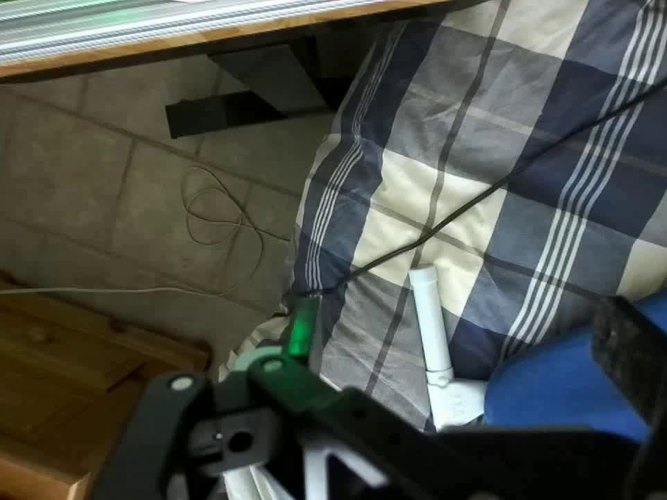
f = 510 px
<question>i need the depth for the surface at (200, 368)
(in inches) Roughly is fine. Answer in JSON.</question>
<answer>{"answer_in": 49}</answer>
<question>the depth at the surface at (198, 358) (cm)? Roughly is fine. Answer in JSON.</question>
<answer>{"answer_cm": 127}</answer>
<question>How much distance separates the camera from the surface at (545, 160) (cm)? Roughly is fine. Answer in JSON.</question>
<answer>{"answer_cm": 54}</answer>
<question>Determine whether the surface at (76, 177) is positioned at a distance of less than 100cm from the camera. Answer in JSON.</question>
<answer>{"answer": false}</answer>
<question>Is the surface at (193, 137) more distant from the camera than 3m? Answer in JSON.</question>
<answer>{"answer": false}</answer>
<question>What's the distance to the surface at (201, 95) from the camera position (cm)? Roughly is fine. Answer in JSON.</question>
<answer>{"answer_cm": 127}</answer>
